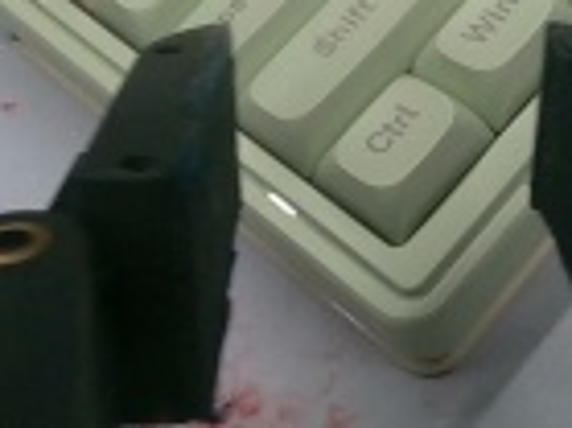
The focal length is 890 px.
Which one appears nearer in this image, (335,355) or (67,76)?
(335,355)

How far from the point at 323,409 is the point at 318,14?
64 millimetres

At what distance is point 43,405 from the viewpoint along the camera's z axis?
0.200 feet

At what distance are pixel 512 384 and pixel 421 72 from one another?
51 millimetres

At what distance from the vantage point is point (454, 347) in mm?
135

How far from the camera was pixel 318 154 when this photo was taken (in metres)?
0.137

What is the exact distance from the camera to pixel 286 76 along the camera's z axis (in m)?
0.139

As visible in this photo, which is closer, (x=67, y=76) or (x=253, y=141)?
(x=253, y=141)

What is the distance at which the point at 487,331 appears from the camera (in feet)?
0.458

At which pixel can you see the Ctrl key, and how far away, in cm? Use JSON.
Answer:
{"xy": [401, 129], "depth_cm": 13.0}

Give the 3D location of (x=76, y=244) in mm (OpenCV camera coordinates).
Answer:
(-18, 3, 77)

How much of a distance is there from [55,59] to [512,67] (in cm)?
9.0

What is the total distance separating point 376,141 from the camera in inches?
5.12

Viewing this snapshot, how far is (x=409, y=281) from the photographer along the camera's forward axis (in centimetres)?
12.7

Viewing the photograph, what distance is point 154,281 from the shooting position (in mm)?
79

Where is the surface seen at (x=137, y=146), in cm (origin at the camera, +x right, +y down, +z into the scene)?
(-1.3, -0.6, 8.0)

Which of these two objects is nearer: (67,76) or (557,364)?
(557,364)

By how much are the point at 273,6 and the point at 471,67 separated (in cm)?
3.5
